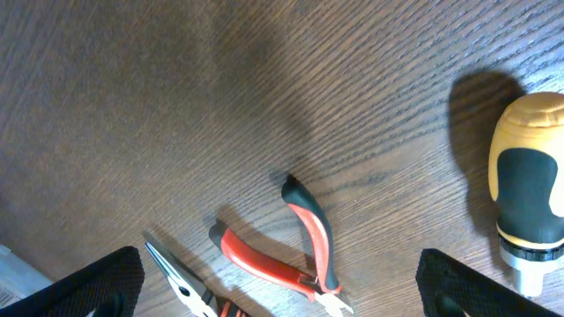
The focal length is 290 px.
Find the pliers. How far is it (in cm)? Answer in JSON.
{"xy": [195, 294], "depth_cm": 20.7}
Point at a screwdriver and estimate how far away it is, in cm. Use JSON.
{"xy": [525, 179], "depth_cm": 11.0}
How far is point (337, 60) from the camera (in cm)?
12.8
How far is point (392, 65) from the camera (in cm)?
12.5
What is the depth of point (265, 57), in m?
0.13
